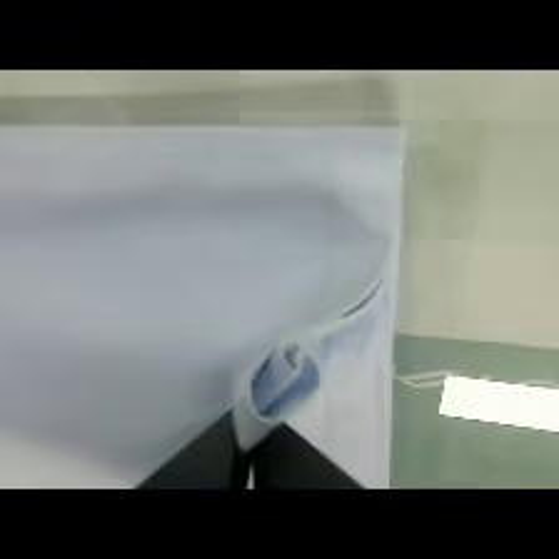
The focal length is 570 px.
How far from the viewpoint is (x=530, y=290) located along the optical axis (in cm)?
21.3

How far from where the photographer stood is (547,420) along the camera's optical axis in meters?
0.242

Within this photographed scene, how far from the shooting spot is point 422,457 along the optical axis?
269mm

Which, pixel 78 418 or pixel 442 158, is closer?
pixel 442 158

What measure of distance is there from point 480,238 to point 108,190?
0.142 metres

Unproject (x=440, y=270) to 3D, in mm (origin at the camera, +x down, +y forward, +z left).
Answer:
(-15, 217, -75)

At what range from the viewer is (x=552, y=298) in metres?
0.213

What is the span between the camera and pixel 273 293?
238mm

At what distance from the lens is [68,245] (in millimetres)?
244

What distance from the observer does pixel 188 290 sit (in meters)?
0.245

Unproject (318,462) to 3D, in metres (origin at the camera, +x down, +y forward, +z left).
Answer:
(0.039, 0.146, -0.019)

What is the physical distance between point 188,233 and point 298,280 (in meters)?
0.049

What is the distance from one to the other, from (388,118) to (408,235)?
4.4 cm

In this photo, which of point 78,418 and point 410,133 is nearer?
point 410,133

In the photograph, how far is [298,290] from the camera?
0.770ft

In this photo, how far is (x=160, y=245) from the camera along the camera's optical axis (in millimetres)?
237

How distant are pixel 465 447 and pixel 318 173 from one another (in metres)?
0.145

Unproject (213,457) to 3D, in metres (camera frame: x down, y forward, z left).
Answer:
(0.038, 0.148, 0.008)

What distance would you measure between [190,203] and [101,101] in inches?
1.93

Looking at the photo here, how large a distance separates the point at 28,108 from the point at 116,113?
0.035 metres
